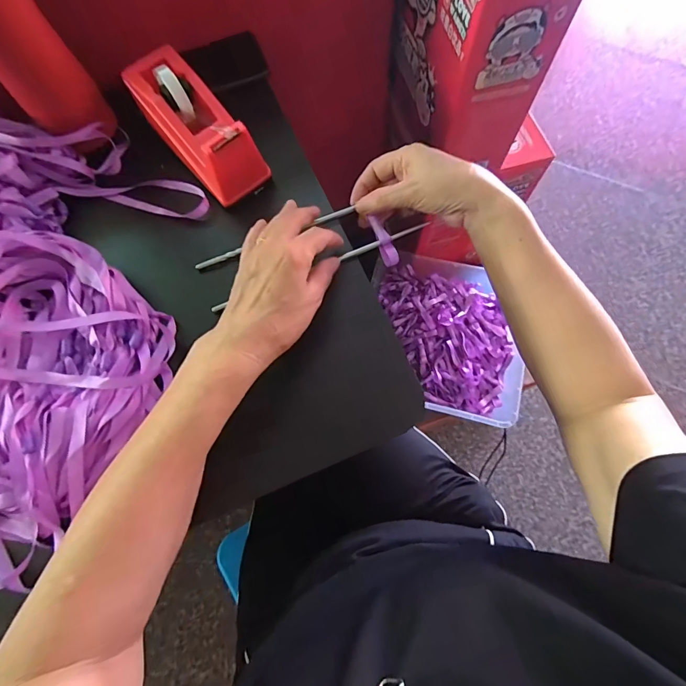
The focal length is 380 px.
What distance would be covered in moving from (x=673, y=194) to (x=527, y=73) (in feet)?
4.385

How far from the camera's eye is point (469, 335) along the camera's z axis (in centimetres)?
73.6

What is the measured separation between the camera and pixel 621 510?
10.28 inches

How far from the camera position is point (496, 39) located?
383mm

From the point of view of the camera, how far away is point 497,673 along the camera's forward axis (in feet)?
0.645

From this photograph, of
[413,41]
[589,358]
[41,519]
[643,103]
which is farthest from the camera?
[643,103]

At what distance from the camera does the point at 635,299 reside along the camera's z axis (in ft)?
3.965

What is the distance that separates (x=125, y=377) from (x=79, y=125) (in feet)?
0.961

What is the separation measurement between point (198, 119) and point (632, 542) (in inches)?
19.49

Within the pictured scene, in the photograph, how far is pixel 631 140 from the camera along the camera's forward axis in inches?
55.50

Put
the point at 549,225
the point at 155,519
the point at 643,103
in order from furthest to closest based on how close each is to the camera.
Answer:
1. the point at 643,103
2. the point at 549,225
3. the point at 155,519

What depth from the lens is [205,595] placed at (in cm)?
98.2

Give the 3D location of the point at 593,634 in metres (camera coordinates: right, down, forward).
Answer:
(0.122, 0.142, 0.186)

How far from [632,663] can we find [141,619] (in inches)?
10.74

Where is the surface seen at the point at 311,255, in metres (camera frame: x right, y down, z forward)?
(-0.026, -0.070, 0.307)

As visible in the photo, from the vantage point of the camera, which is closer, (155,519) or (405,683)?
(405,683)

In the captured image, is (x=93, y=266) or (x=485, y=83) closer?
(x=93, y=266)

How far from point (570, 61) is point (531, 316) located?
5.993ft

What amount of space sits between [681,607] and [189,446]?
28.4 cm

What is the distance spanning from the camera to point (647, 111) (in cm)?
147.5

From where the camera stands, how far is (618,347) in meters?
0.327

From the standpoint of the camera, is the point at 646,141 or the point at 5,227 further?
the point at 646,141

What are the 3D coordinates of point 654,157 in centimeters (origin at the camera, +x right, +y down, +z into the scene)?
(113.2, -67.4, 138.4)
